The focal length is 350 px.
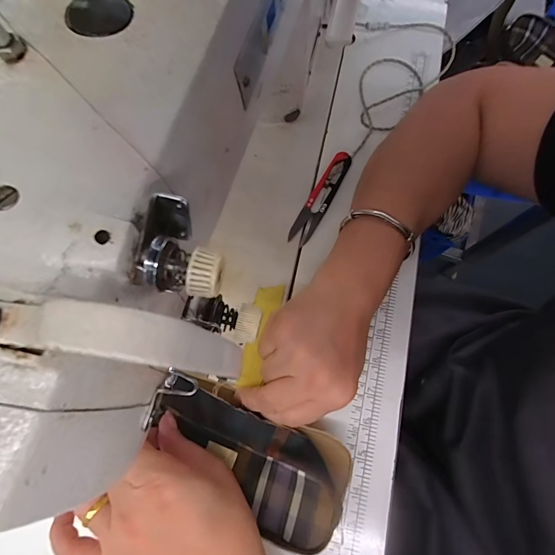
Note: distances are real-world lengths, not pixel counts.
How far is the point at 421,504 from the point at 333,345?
0.736 ft

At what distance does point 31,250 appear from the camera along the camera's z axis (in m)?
0.10

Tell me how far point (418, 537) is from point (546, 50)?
696mm

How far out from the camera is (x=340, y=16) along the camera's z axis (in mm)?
385

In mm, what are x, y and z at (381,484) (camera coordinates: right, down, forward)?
(83, 165, 281)

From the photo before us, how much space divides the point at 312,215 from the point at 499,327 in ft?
0.97

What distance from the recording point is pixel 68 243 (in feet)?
0.32

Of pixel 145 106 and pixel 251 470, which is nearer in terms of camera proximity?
pixel 145 106

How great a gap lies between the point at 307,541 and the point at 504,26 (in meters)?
0.72

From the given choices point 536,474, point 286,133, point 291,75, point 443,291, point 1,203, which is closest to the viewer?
point 1,203

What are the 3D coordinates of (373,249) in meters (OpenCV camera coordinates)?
(0.074, -0.022, 0.273)

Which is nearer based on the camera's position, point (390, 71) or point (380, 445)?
point (380, 445)

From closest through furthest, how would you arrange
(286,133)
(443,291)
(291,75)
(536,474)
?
(536,474) < (291,75) < (286,133) < (443,291)

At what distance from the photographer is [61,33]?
115 millimetres

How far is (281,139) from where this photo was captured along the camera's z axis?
370mm

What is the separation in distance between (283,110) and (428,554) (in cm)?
45.0

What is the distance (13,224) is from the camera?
9.5 centimetres

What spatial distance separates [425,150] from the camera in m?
0.29

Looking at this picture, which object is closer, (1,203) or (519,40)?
(1,203)

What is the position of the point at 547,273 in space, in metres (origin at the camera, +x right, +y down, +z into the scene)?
(0.749, -0.011, 0.974)

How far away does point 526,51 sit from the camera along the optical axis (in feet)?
1.79

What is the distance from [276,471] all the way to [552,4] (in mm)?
806

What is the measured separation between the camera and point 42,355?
8.7 centimetres
